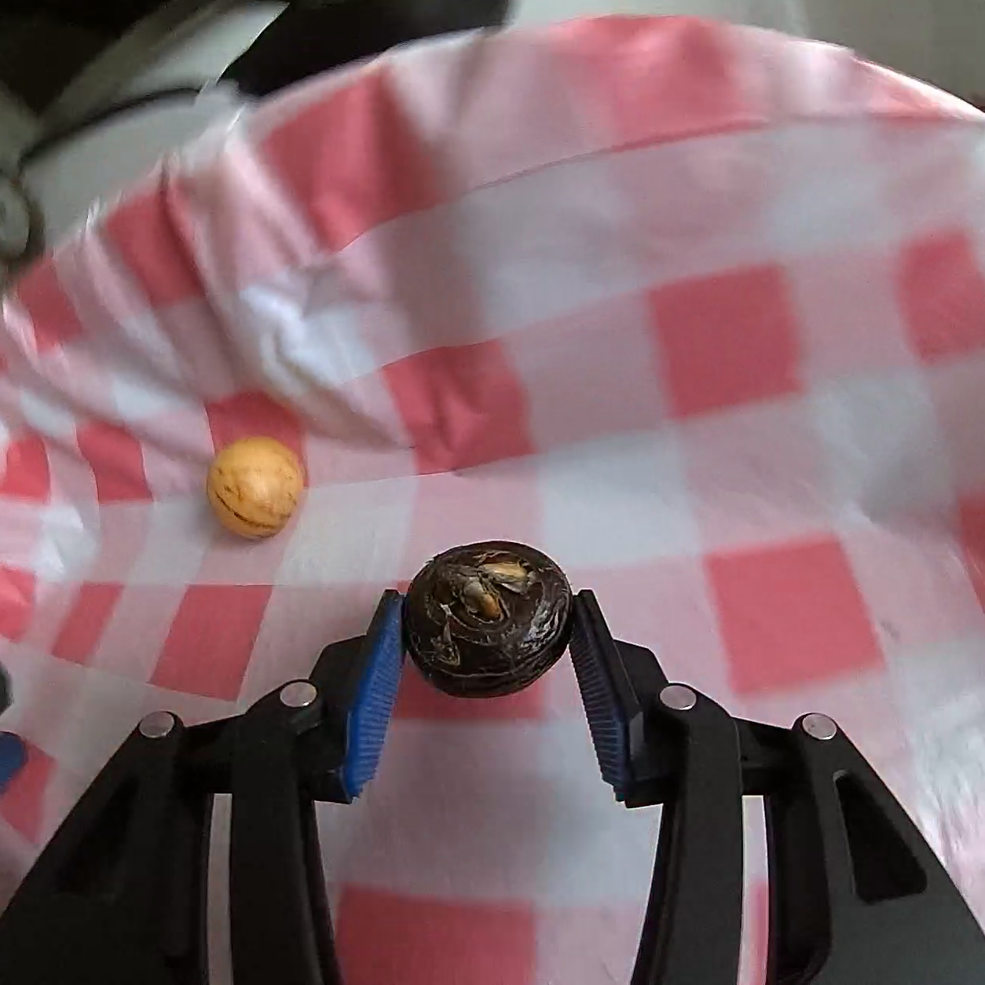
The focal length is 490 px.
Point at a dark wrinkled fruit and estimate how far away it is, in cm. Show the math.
Position in the image: (487, 607)
Edge pixels: (404, 619), (566, 619)
Span in the image = 566 - 404 = 162 px
True span ~ 3.9 cm
Distance = focal length * true span / span in the image = 490 * 3.9 / 162 = 11.8 cm
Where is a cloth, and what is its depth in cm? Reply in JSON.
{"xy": [731, 320], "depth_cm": 14.7}
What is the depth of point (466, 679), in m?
0.105
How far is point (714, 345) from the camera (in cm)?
15.3
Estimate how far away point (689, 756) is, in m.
0.061
